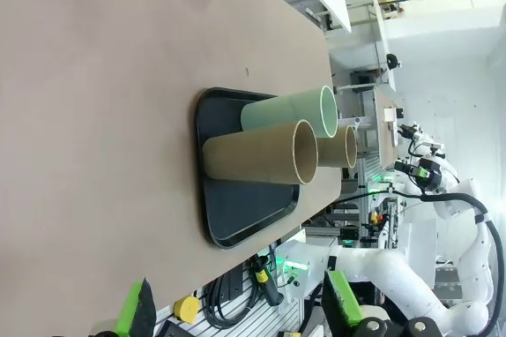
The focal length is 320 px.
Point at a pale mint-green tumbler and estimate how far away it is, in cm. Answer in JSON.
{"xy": [313, 105], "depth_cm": 47.8}
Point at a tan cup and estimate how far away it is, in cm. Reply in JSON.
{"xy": [278, 153], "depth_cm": 39.2}
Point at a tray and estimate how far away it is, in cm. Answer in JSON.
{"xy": [237, 208], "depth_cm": 56.0}
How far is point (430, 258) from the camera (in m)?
1.972
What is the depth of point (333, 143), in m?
0.590
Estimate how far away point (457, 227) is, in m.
3.760
